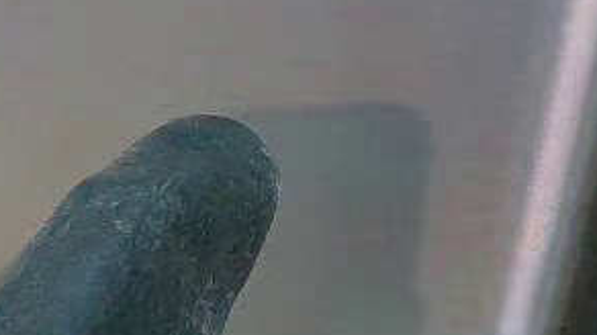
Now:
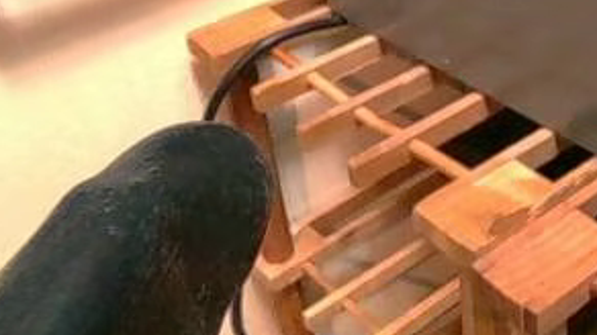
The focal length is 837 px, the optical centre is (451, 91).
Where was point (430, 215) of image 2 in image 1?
out of view
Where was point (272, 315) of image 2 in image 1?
out of view
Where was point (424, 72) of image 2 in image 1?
out of view
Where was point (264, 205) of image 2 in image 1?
on the gripper
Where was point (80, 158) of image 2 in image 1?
out of view
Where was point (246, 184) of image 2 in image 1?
on the gripper
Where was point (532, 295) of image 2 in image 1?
out of view
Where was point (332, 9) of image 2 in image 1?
out of view
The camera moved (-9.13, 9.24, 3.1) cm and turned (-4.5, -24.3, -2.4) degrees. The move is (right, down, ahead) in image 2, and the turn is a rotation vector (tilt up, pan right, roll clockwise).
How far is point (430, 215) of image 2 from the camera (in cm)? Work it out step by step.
Same point in image 1: out of view, so can't triangulate
Depth by eye ≈ 34.5 cm
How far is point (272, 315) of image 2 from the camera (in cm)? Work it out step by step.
Same point in image 1: out of view, so can't triangulate
Depth by eye ≈ 60.9 cm
